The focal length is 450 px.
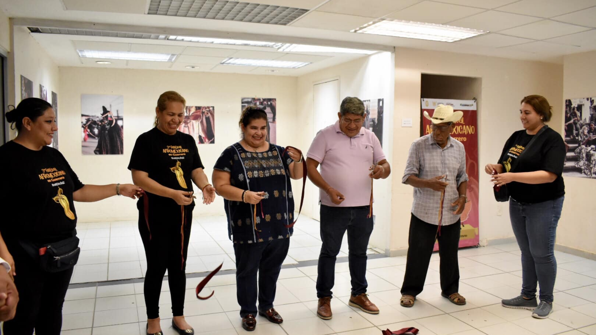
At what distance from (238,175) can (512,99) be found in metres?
4.66

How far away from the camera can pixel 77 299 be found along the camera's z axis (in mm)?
3934

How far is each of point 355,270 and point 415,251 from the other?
56 centimetres

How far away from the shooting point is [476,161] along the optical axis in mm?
5965

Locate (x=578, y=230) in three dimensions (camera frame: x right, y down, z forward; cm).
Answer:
(360, 81, 575)

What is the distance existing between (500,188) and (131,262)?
397cm

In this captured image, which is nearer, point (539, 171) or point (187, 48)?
point (539, 171)

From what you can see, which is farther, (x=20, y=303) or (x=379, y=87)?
(x=379, y=87)

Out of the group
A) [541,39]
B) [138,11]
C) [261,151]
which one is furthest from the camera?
[541,39]

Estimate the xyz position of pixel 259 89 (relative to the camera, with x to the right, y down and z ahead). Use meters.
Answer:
(-0.72, -1.45, 8.34)

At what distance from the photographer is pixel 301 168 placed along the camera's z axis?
10.6 ft

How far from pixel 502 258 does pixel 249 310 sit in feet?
11.7

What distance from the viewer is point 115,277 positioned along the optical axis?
180 inches

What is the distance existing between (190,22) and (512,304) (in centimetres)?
387

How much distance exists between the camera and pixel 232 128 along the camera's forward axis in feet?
27.1

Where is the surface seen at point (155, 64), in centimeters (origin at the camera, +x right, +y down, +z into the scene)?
(-226, -163, 712)

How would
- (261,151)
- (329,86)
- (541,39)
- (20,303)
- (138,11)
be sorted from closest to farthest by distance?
(20,303), (261,151), (138,11), (541,39), (329,86)

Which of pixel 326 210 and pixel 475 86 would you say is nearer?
pixel 326 210

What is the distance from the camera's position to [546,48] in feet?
17.7

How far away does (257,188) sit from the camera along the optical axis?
307 centimetres

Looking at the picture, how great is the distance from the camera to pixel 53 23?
4.21m

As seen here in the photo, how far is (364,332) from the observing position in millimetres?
3275

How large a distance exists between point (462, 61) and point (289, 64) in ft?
8.57
